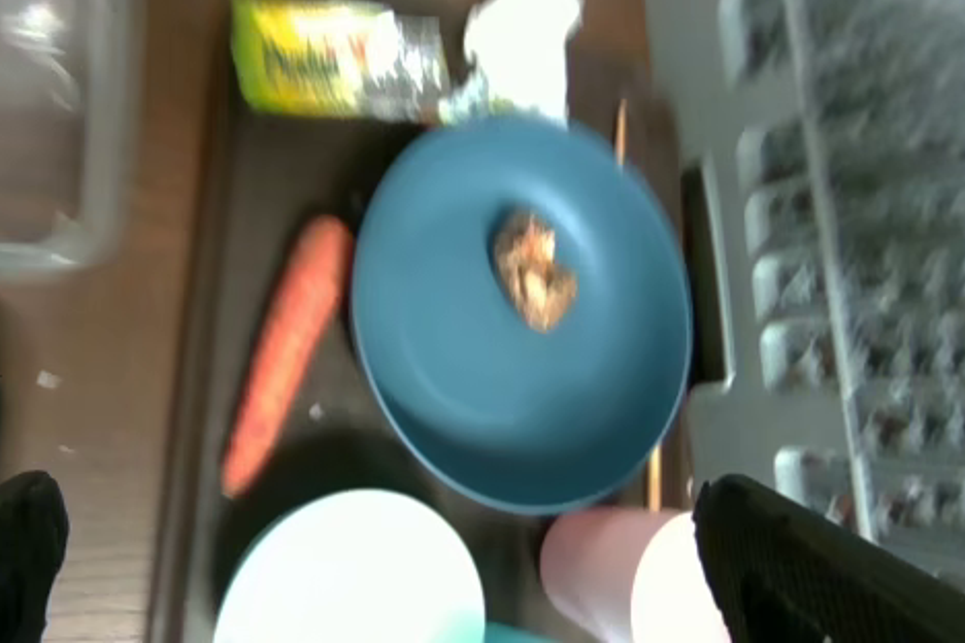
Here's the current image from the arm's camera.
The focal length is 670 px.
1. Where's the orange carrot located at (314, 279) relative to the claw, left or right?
That's left.
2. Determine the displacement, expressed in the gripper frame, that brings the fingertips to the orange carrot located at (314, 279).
You'd move 3.3 cm to the left, 6.9 cm down and 21.0 cm forward.
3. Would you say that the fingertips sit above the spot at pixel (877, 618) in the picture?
Yep.
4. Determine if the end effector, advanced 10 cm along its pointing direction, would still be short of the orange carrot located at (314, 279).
Yep.
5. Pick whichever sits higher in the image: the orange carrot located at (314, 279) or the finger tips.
In the image, the orange carrot located at (314, 279) appears higher than the finger tips.
